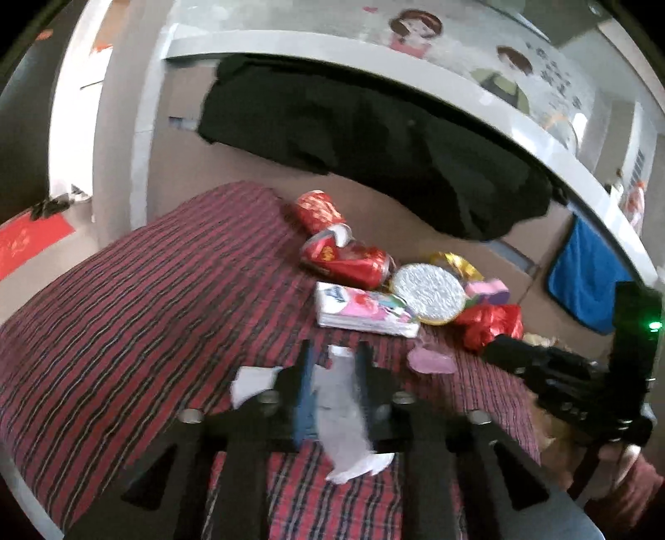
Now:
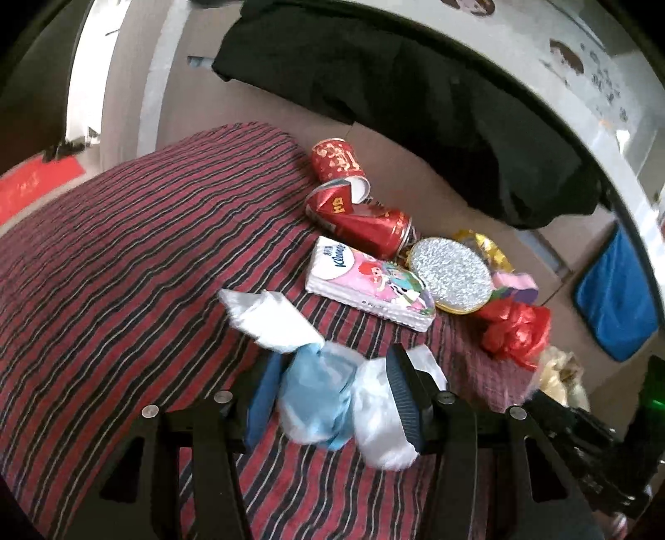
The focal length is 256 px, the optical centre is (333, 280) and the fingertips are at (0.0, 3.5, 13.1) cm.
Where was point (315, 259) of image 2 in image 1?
[322, 300]
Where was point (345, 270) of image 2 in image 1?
[345, 304]
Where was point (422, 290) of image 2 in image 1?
[406, 306]
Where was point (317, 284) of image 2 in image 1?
[327, 319]
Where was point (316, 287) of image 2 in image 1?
[327, 321]
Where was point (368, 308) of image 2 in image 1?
[368, 328]
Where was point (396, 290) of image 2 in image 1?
[386, 310]
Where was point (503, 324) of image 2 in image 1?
[477, 325]
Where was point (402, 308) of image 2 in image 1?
[393, 322]
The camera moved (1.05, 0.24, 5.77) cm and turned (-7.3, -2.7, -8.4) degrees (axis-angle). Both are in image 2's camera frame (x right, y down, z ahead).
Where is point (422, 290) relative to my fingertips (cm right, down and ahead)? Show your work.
In image 1: (406, 306)
Lens distortion: small
Without the rotation = (406, 306) rotated by (7.3, 2.7, 8.4) degrees = (416, 285)
Shift in x = 416 - 422 = -6 px, too small to triangulate
Depth: about 21.0 cm
Right of the camera: about 7.7 cm
Down from the camera: about 0.9 cm
Offset = (right, down, depth) - fingertips = (7.7, 0.9, 21.0) - (0.0, 3.5, 13.1) = (7.7, -2.6, 7.9) cm
Between the fingers? no
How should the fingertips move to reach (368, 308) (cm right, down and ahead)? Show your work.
In image 1: (368, 328)
Lens distortion: small
Without the rotation = (368, 328) rotated by (7.3, 2.7, 8.4) degrees = (375, 301)
Shift in x = 375 - 368 = 7 px, too small to triangulate
Depth: about 19.5 cm
Right of the camera = (x - centre x) * depth / focal length = (368 - 333) * 19.5 / 256 = 2.7 cm
Down from the camera = (y - centre y) * depth / focal length = (308 - 280) * 19.5 / 256 = 2.1 cm
Offset = (right, down, depth) - fingertips = (2.7, 2.1, 19.5) - (0.0, 3.5, 13.1) = (2.7, -1.4, 6.4) cm
Between the fingers? no
